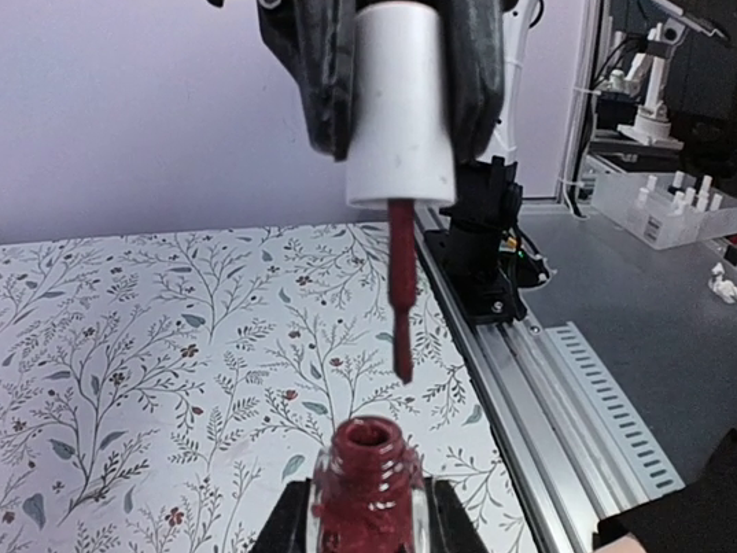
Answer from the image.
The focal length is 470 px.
What's the depth of the surface at column 293, row 456 in this frame? 33.0 cm
Now find how far the surface at column 293, row 456 is from the surface at column 365, row 176. 31.0 cm
How far does the surface at column 448, row 343 lie from the point of view of this shot? 44.6 cm
What's the spatial distance between the surface at column 448, row 343 and the surface at column 723, row 195? 66.5 cm
distance camera the surface at column 641, row 450 32.1 cm
